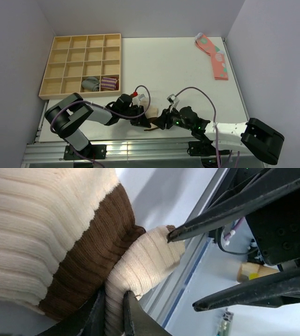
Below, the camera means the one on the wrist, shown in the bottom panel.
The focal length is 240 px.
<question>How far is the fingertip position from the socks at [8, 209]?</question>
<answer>8 centimeters</answer>
